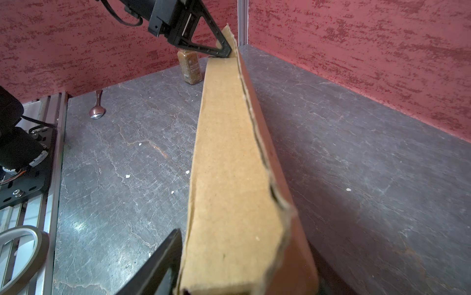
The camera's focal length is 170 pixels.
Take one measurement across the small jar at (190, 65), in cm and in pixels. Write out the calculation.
Actual size ≈ 5.7 cm
Edges: (181, 68), (198, 64)
Apparent size = √((198 − 181)² + (68 − 64)²) = 17 px
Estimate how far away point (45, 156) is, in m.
0.35
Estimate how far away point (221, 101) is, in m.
0.16
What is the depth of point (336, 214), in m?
0.25
